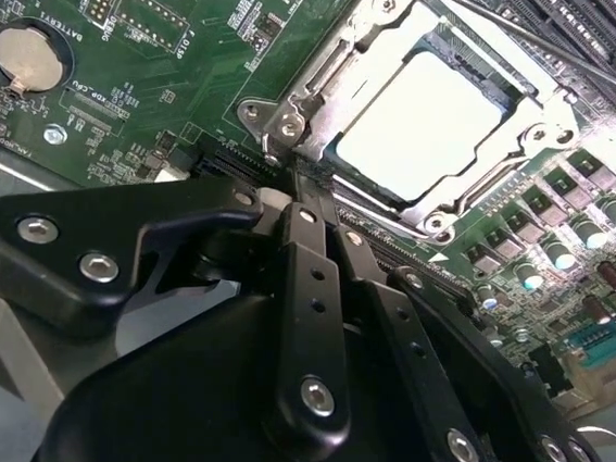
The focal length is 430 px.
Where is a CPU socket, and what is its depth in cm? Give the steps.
Location: (415, 112)
Opposite edges: (340, 200), (493, 25)
Size in the image = √((493 − 340)² + (200 − 25)²) = 232 px
True size ≈ 7.6 cm
Distance = focal length × true size ÷ size in the image = 430 × 7.6 ÷ 232 = 14.1 cm
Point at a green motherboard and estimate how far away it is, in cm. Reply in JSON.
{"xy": [160, 70], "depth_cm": 13.9}
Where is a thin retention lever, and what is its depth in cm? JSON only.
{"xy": [549, 47], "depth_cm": 13.2}
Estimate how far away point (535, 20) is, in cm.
12.7
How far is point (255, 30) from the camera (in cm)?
13.2
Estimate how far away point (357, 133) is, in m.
0.142
